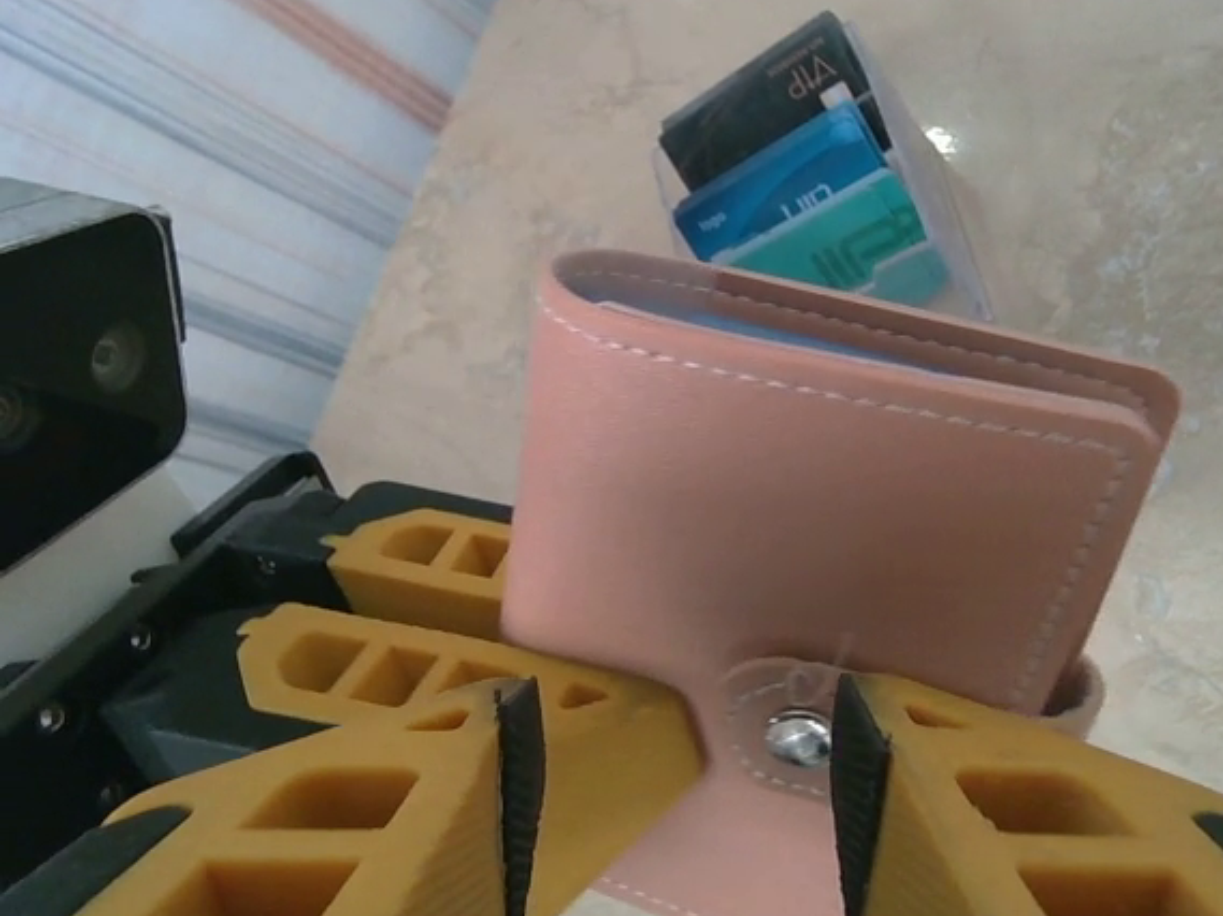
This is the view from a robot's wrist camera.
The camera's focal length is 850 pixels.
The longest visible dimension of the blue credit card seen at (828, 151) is 9 cm.
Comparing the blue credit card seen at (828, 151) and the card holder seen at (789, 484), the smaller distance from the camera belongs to the card holder.
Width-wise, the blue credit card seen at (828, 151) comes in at 3 cm.
